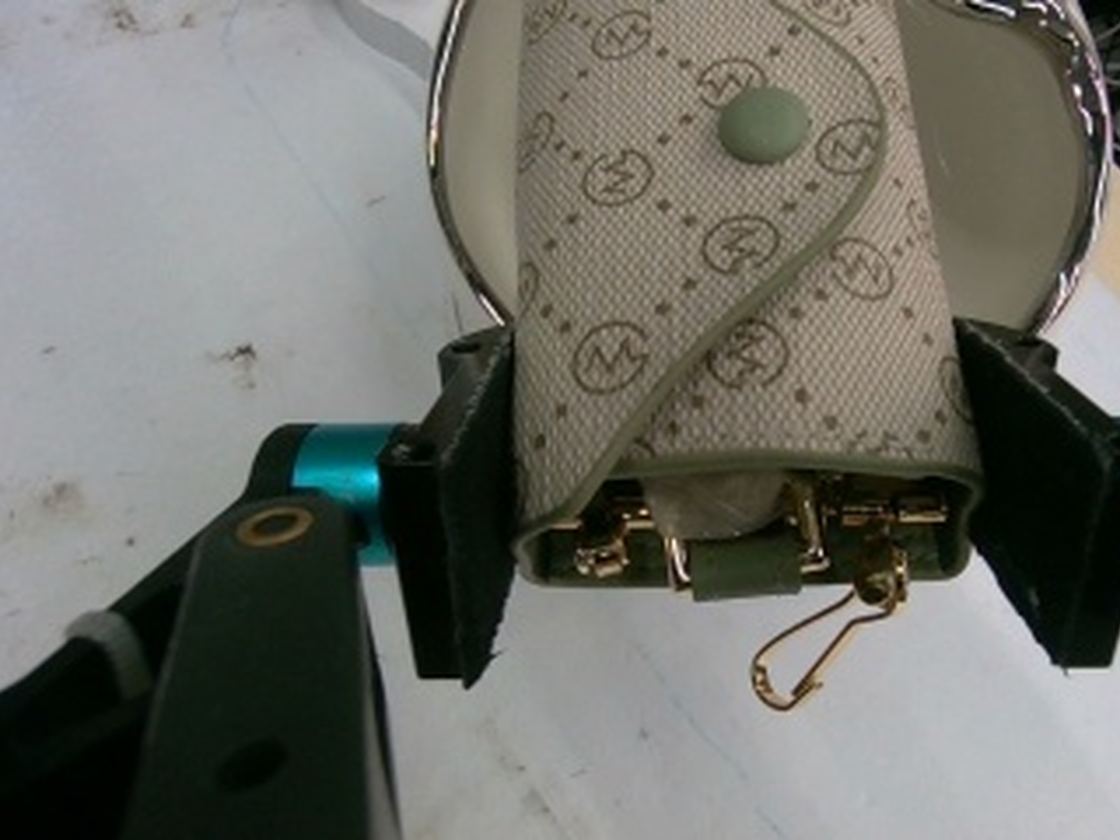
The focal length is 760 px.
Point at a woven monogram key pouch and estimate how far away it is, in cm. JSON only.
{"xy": [743, 425], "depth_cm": 8.8}
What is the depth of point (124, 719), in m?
0.06
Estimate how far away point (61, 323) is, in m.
0.19
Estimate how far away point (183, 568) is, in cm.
7.3
